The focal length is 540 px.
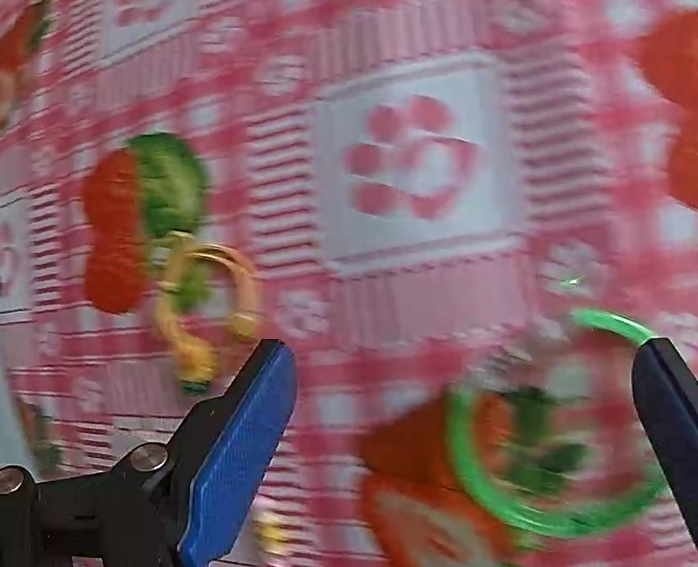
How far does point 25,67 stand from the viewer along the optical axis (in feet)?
0.91

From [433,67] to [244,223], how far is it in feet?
0.30

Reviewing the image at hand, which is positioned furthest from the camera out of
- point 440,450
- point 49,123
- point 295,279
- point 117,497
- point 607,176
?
point 49,123

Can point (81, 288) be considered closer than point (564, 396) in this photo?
No

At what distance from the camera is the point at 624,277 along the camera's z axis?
155 mm

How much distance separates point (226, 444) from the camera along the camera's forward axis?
8.9cm

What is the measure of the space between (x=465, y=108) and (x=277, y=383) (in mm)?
115

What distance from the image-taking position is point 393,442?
0.603 ft

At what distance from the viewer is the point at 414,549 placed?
18.1 cm

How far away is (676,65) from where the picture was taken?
0.15 m

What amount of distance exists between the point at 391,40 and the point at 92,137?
160 millimetres

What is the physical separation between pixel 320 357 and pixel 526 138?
0.344 feet

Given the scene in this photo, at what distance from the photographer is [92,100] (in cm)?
24.7

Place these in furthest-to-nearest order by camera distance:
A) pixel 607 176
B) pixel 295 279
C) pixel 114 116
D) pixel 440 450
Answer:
pixel 114 116 → pixel 295 279 → pixel 440 450 → pixel 607 176

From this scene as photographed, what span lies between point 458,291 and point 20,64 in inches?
11.96

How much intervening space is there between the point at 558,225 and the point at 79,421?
0.24m

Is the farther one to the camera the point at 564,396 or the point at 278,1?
the point at 278,1

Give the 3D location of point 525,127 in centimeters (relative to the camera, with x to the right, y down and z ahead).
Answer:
(5.8, -5.2, 16.7)

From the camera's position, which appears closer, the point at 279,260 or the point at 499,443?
the point at 499,443

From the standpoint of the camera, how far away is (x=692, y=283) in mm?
147

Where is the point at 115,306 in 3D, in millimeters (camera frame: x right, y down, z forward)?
(-109, 13, 234)

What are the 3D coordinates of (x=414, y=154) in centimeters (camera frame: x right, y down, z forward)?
(2.2, -4.4, 18.1)

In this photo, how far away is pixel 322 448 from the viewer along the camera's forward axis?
195mm
